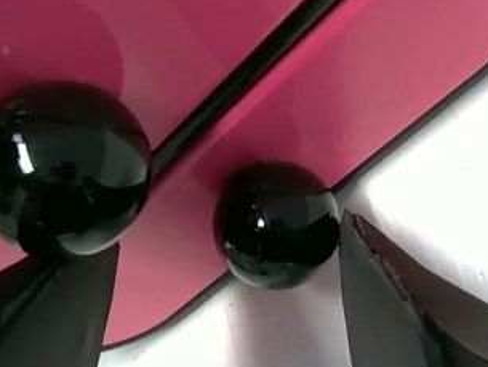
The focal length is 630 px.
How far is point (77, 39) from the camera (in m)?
0.102
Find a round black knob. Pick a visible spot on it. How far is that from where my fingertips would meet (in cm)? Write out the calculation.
Where the fingertips would meet: at (228, 227), depth ≈ 14.9 cm
Round black knob: at (60, 164), depth ≈ 9.8 cm
Ahead = object depth − fingertip depth = 9.8 − 14.9 = -5.1 cm
Right of the fingertips ≈ -2.4 cm
Down from the fingertips ≈ -1.5 cm
Distance = √(ahead² + right² + down²) = √((-5.1)² + (-2.4)² + (-1.5)²) = 5.8 cm
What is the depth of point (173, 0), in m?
0.103
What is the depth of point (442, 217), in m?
0.159
